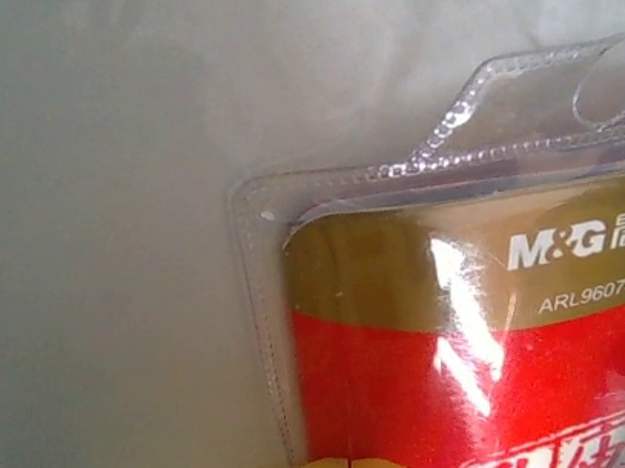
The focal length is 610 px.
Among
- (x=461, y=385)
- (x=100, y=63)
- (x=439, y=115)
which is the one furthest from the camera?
(x=461, y=385)

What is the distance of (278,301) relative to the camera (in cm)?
7.7

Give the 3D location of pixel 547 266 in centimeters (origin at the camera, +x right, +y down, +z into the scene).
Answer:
(3.5, 0.5, 8.8)

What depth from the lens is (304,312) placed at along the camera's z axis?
3.11 inches

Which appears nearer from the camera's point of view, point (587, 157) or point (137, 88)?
point (137, 88)

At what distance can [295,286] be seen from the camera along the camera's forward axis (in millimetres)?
77

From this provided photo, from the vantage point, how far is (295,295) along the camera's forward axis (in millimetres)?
77

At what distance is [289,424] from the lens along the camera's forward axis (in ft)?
0.280

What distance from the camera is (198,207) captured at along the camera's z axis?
62 millimetres

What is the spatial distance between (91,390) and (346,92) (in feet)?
0.137

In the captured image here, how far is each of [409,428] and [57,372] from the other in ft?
0.175

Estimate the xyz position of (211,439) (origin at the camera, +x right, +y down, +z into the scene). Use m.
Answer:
(-0.013, 0.027, 0.077)

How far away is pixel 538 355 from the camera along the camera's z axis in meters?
0.095

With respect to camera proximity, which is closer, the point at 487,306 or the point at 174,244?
the point at 174,244

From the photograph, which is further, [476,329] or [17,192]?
[476,329]

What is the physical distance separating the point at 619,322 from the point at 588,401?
16 mm

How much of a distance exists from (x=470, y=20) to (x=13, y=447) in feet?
0.222

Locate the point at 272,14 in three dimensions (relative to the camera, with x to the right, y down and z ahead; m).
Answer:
(-0.004, -0.020, 0.056)

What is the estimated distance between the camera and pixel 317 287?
0.078 meters

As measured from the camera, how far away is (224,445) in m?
0.079

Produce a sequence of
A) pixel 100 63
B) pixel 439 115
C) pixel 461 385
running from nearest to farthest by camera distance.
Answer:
pixel 100 63 → pixel 439 115 → pixel 461 385
